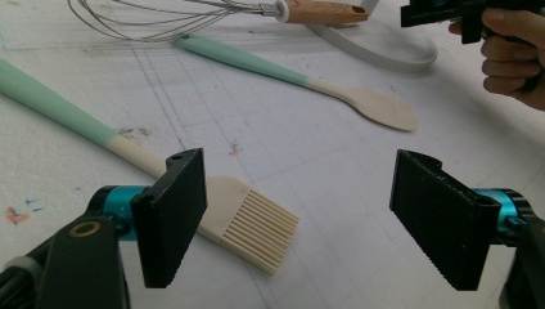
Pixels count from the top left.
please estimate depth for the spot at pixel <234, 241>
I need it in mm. Somewhere near 124 millimeters.
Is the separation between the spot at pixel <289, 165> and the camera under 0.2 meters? Yes
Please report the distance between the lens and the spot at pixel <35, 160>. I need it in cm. Somewhere near 12.2 centimeters.
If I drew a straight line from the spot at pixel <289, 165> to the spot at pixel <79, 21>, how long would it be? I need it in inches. It comes to 6.7 inches.
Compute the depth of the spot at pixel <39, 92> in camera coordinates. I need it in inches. Around 5.5 inches.
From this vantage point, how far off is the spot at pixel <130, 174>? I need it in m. Maybe 0.133 meters.
